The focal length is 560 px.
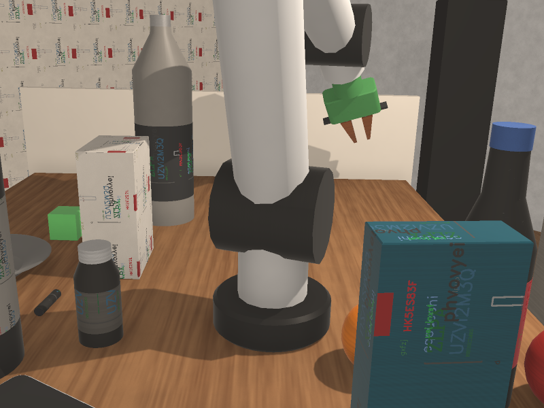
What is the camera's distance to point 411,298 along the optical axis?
0.320 metres

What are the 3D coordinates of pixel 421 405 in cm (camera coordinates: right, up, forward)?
(9.2, -12.5, 34.3)

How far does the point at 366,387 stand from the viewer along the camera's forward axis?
343 millimetres

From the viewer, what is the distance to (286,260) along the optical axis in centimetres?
52.8

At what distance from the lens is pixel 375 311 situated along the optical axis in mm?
321

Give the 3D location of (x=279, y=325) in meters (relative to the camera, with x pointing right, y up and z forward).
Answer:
(0.007, -0.113, 0.518)

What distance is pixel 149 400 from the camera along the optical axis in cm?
45.8

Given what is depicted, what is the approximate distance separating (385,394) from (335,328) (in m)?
0.237

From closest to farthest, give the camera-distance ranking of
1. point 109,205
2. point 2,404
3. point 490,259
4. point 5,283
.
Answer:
point 490,259, point 2,404, point 5,283, point 109,205

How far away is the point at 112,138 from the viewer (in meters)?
0.705

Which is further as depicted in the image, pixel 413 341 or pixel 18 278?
pixel 18 278

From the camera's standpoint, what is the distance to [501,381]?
343 mm

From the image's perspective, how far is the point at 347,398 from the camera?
46.6cm

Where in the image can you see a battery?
(47, 302)

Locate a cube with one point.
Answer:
(64,223)

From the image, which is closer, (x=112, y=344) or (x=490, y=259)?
(x=490, y=259)

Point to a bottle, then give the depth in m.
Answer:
[166,122], 0.814 m

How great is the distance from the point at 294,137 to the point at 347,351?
0.194m

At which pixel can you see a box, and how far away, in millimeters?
[117,198], 645 millimeters

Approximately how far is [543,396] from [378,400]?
183mm

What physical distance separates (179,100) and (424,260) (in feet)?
1.897
